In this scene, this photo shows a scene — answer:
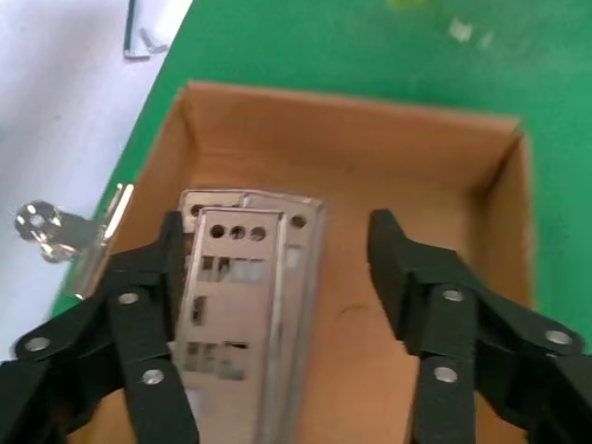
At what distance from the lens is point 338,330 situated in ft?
0.868

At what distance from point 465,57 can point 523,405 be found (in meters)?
0.296

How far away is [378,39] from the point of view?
0.372 meters

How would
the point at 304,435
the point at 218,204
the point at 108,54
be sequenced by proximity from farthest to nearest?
the point at 108,54
the point at 218,204
the point at 304,435

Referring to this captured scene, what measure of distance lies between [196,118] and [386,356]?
165 millimetres

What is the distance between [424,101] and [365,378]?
0.610 ft

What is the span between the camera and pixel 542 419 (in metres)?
0.108

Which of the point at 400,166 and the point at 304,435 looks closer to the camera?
the point at 304,435

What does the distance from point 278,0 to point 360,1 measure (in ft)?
0.207

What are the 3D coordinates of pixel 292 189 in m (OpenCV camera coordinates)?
(-0.003, -0.019, 0.302)

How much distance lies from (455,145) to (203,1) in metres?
0.240

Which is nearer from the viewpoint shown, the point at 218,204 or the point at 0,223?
the point at 218,204

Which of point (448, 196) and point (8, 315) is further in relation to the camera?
point (8, 315)

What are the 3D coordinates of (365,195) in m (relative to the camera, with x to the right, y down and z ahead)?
(0.039, -0.016, 0.302)

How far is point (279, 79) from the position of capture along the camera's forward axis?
354 mm

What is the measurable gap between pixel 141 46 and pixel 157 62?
0.034 meters

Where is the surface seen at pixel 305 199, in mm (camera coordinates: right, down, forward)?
(4, -13, 291)

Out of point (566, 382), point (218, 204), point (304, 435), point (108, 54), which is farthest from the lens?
point (108, 54)

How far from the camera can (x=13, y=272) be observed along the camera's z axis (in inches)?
15.69

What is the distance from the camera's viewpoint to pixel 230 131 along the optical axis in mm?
296

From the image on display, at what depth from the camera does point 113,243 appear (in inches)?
8.96

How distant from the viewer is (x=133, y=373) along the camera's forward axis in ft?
0.301

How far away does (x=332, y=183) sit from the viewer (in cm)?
30.5
